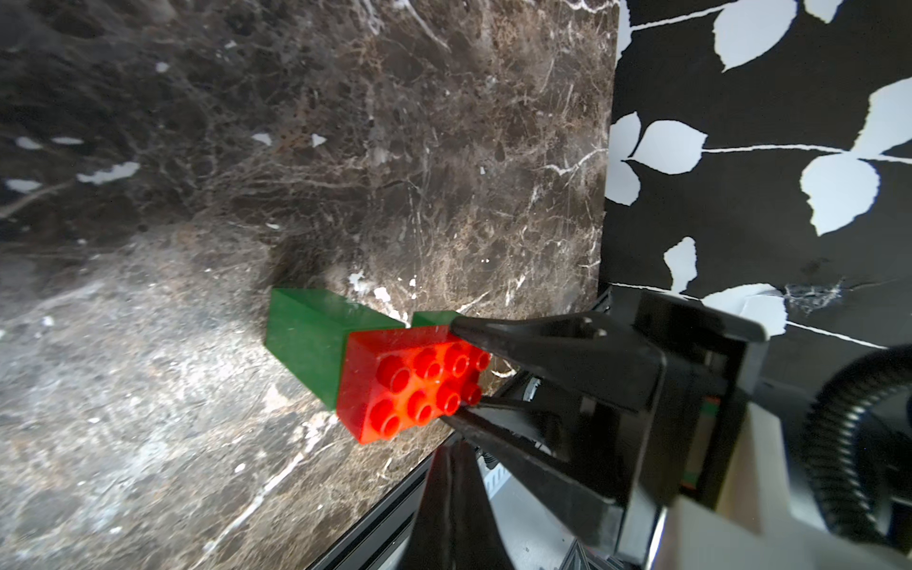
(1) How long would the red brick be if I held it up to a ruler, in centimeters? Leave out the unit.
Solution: 5.6
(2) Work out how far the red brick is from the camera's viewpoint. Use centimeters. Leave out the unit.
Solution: 10.6
